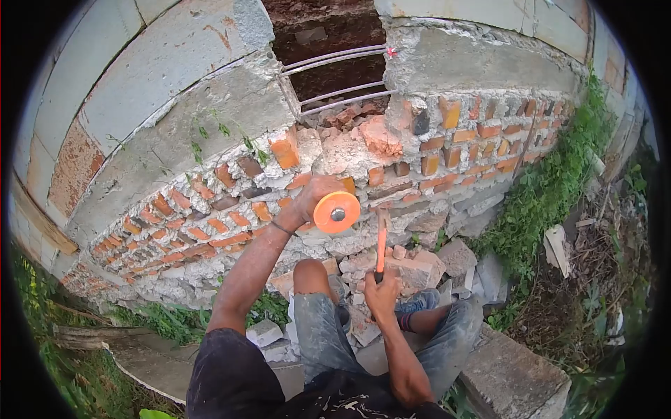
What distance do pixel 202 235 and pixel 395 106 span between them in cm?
70.4

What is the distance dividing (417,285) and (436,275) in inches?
8.18

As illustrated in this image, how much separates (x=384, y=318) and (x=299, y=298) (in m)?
0.22

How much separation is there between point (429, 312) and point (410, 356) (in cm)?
23.5

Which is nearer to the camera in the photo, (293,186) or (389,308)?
(389,308)

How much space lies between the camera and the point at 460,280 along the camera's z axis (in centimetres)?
119.1

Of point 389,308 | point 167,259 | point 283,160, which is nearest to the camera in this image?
point 389,308

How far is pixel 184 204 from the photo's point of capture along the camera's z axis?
489 mm

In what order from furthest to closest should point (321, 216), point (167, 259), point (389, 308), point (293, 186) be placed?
point (167, 259), point (293, 186), point (389, 308), point (321, 216)

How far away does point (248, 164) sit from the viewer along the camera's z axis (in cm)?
44.7

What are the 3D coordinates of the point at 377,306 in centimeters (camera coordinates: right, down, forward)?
(8.0, 19.0, 41.4)

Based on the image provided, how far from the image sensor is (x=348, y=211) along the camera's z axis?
0.35 meters

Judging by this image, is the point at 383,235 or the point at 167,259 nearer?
the point at 383,235

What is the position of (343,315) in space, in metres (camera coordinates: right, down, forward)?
(0.020, 0.406, 0.806)

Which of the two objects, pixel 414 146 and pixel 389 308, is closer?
pixel 389 308

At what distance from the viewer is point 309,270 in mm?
530

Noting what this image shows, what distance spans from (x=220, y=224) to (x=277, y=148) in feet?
1.13

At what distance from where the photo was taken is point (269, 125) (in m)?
0.42

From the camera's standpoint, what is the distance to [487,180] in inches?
30.29

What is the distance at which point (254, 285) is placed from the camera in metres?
0.35

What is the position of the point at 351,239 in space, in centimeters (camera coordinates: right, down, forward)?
(5.3, 10.1, 88.7)

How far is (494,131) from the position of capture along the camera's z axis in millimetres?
492

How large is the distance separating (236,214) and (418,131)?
54.2 cm
